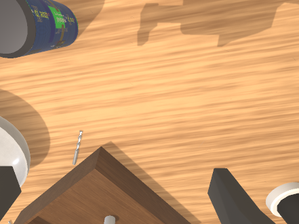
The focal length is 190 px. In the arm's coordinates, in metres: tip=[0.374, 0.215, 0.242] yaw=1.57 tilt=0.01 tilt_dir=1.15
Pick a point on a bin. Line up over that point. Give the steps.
Bin: at (84, 219)
Going straight down, the gripper lands at: (127, 79)
Offset right in the image ≈ -0.104 m
Offset up in the image ≈ -0.329 m
Image right, in the arm's axes = (cos(yaw), sin(yaw)) = (cos(1.57), sin(1.57)) = (0.001, 1.000)
Image up, in the arm's axes = (-sin(yaw), cos(yaw)) = (-1.000, 0.001)
Move = offset right × image right + offset up × image up = -0.104 × (0.001, 1.000) + (-0.329) × (-1.000, 0.001) = (0.329, -0.104) m
Target = tip + move = (0.374, 0.215) + (0.329, -0.104) = (0.703, 0.111) m
Distance to move = √(0.329² + (-0.104)²) = 0.345 m
Already lined up (within 0.02 m)? 0.345 ≥ 0.02, so no
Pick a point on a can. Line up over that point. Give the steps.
Can: at (15, 19)
Going straight down, the gripper lands at: (127, 79)
Offset right in the image ≈ -0.078 m
Offset up in the image ≈ 0.074 m
Image right, in the arm's axes = (cos(yaw), sin(yaw)) = (cos(1.57), sin(1.57)) = (0.001, 1.000)
Image up, in the arm's axes = (-sin(yaw), cos(yaw)) = (-1.000, 0.001)
Move = offset right × image right + offset up × image up = -0.078 × (0.001, 1.000) + 0.074 × (-1.000, 0.001) = (-0.074, -0.078) m
Target = tip + move = (0.374, 0.215) + (-0.074, -0.078) = (0.300, 0.137) m
Distance to move = √((-0.074)² + (-0.078)²) = 0.108 m
Already lined up (within 0.02 m)? 0.108 ≥ 0.02, so no
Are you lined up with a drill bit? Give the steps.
Drill bit: at (77, 148)
Going straight down, the gripper lands at: (127, 79)
Offset right in the image ≈ -0.093 m
Offset up in the image ≈ -0.127 m
Image right, in the arm's axes = (cos(yaw), sin(yaw)) = (cos(1.57), sin(1.57)) = (0.001, 1.000)
Image up, in the arm's axes = (-sin(yaw), cos(yaw)) = (-1.000, 0.001)
Move = offset right × image right + offset up × image up = -0.093 × (0.001, 1.000) + (-0.127) × (-1.000, 0.001) = (0.127, -0.093) m
Target = tip + move = (0.374, 0.215) + (0.127, -0.093) = (0.501, 0.122) m
Distance to move = √(0.127² + (-0.093)²) = 0.157 m
Lined up (within 0.02 m)? 0.157 ≥ 0.02, so no
